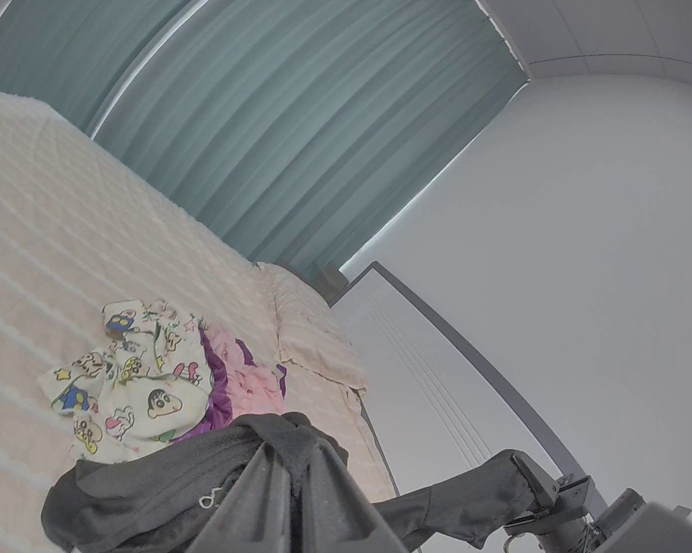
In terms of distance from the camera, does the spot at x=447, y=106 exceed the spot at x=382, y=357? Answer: Yes
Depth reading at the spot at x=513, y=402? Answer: Roughly 594 millimetres
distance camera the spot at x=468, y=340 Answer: Roughly 829 millimetres
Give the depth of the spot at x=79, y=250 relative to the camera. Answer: Roughly 359 millimetres
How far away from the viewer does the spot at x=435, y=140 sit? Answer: Roughly 1652 millimetres
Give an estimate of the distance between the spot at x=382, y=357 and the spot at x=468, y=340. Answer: Roughly 330 millimetres
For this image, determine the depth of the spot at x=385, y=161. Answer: Roughly 1617 millimetres
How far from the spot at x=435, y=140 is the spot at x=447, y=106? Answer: Roughly 258 millimetres
